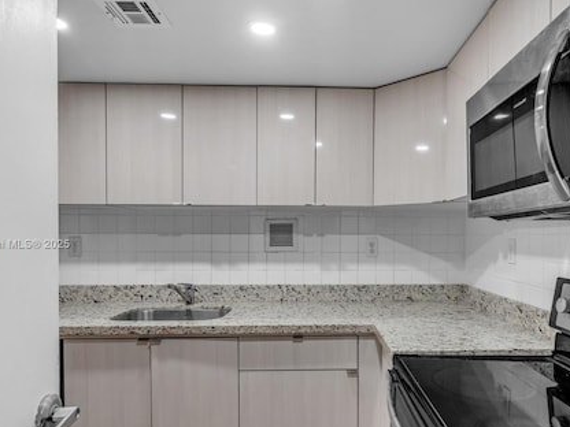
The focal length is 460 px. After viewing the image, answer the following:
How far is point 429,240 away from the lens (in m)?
2.60

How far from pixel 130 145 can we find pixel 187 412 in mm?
1331

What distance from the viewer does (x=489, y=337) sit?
159cm

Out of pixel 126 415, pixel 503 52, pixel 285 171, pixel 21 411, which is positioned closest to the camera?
pixel 21 411

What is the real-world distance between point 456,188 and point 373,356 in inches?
32.2

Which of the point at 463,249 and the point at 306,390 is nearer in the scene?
the point at 306,390

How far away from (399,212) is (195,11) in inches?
59.8

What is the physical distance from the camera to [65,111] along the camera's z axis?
2452mm

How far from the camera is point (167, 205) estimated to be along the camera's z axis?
2.46 m

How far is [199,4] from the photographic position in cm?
161

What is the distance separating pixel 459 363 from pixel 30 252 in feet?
3.81

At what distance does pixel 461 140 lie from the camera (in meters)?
1.72

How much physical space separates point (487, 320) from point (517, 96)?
119 centimetres

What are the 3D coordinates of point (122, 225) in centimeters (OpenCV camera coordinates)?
(-92, 7, 275)

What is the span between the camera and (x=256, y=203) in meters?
2.40

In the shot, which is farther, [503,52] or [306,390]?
[306,390]

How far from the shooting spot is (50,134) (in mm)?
850

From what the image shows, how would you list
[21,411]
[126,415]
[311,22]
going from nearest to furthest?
1. [21,411]
2. [311,22]
3. [126,415]

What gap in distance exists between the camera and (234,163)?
2399mm

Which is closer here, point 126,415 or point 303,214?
point 126,415

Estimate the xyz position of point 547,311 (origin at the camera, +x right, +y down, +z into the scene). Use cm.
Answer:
(95, 35, 155)

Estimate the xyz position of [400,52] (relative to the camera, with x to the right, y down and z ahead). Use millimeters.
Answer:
(486, -667, 1913)

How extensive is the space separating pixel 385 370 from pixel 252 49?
1.41 m
